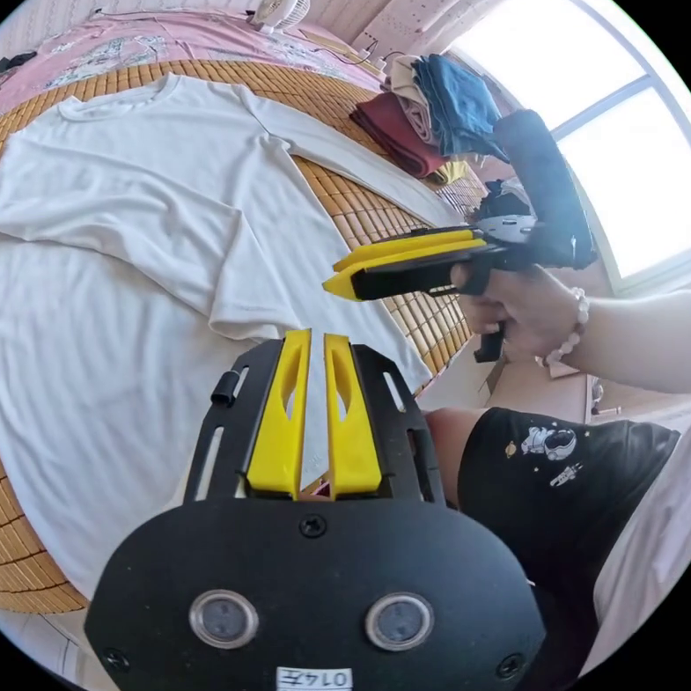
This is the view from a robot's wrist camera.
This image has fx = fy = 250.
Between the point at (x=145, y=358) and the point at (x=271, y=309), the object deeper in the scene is the point at (x=271, y=309).
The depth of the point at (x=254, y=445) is 7 centimeters.
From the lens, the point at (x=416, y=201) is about 51 centimeters away.
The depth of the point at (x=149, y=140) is 21 centimeters.
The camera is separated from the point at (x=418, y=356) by 37 centimeters.
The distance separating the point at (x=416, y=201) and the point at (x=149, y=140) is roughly 55 centimeters.
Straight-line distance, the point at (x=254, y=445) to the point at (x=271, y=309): 22 centimeters.
